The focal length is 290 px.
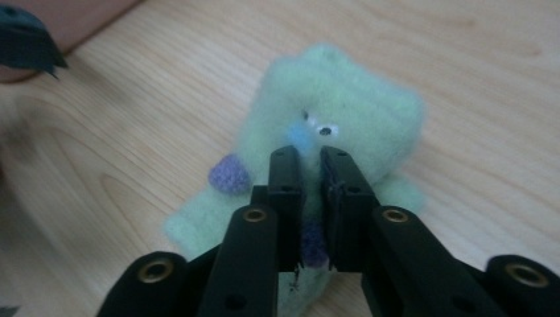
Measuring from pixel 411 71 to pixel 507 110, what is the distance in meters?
0.057

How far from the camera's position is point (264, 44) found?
0.630ft

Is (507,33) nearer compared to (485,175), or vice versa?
(485,175)

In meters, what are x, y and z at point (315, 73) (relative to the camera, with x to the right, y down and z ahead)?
(0.012, -0.030, 0.100)

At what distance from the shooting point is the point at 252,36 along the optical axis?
0.196 m

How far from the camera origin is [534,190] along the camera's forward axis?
144 millimetres

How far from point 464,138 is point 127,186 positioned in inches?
7.35

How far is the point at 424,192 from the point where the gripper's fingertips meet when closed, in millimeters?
75

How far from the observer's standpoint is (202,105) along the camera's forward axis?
175 millimetres

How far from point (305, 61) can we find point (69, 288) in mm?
151

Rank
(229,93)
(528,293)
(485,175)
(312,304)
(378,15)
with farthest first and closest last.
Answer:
(378,15)
(229,93)
(485,175)
(312,304)
(528,293)

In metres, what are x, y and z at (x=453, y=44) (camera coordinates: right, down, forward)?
(0.113, -0.074, 0.185)

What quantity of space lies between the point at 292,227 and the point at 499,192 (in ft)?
0.423

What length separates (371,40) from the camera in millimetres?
189

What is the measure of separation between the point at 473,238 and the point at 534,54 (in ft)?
0.425

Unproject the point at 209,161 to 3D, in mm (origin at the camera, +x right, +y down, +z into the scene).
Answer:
(-39, 2, 159)

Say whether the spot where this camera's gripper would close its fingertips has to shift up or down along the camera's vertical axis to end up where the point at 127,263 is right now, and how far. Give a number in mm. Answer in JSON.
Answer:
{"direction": "down", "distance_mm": 45}

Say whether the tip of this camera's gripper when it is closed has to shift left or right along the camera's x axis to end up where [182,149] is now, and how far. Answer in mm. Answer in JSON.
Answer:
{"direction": "left", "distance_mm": 64}

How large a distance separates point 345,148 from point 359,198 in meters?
0.028

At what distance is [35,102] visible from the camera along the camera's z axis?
0.596ft

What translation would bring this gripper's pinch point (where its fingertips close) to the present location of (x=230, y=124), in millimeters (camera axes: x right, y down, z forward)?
(-38, -26, 56)

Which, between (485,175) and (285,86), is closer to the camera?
(285,86)

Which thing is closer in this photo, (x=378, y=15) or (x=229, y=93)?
(x=229, y=93)

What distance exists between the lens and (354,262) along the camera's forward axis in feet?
0.246

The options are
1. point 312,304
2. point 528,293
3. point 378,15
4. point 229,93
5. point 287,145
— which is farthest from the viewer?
point 378,15

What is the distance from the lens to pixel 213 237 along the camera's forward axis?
0.098 meters

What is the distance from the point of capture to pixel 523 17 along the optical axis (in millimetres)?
191
